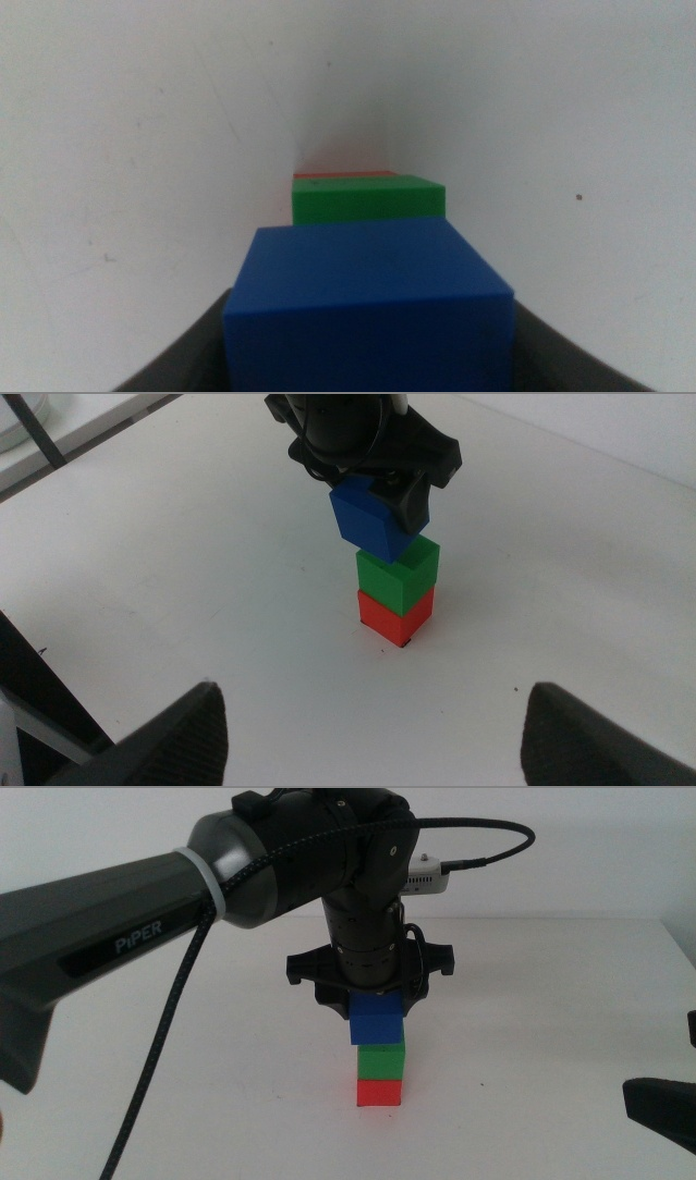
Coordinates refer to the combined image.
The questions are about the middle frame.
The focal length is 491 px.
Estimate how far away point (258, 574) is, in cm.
53.3
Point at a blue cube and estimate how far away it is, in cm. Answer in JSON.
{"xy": [372, 517], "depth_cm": 32.9}
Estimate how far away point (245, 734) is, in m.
0.43
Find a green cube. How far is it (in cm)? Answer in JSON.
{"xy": [399, 576], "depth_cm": 38.5}
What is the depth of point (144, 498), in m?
0.62
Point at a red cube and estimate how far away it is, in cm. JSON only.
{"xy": [394, 619], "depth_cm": 43.2}
